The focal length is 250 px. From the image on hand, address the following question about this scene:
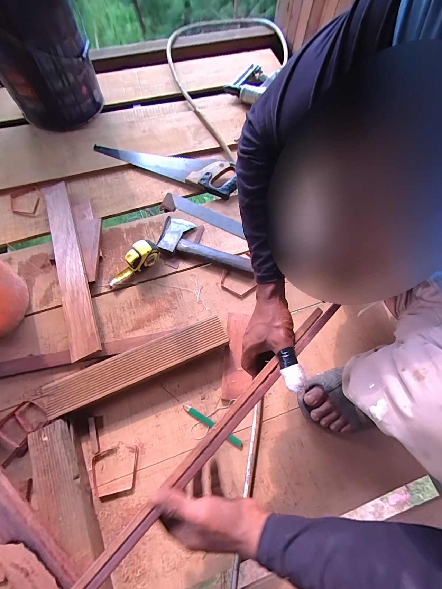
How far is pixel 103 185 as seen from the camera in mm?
750

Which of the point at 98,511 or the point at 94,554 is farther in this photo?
the point at 98,511

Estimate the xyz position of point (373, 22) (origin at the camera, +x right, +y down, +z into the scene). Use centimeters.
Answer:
(10.8, -19.4, 18.1)

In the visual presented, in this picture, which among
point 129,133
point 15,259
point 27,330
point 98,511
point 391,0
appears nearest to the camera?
point 391,0

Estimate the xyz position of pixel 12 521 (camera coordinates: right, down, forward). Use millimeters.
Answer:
(-342, 371, 416)

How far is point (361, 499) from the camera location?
0.479 meters

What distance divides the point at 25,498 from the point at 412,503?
2.707 feet

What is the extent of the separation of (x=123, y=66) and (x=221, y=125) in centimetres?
48.8

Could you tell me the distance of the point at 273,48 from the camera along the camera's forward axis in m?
1.140

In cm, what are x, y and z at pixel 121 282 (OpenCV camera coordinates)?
(-24.8, -2.9, 63.5)

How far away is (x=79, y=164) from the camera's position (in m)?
0.778

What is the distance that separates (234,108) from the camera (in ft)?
2.952

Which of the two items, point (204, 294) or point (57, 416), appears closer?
point (57, 416)

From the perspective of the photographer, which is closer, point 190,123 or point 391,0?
point 391,0

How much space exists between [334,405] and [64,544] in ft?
1.708

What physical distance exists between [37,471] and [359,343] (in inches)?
27.50

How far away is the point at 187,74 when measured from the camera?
3.195 ft

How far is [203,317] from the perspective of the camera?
24.05 inches

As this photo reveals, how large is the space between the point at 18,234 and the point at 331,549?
35.32 inches

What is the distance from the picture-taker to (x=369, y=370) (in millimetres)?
336

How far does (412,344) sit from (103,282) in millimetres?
625

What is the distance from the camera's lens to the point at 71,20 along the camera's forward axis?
2.178 feet

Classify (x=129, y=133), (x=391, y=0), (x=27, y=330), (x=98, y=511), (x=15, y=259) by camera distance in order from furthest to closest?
(x=129, y=133) → (x=15, y=259) → (x=27, y=330) → (x=98, y=511) → (x=391, y=0)
